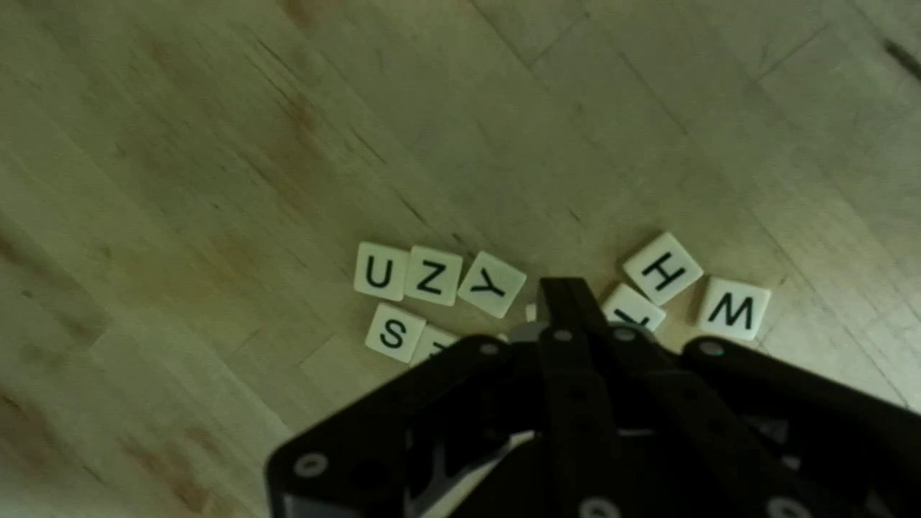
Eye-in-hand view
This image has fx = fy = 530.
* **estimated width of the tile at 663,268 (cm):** 1.9
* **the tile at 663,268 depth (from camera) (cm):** 17.4
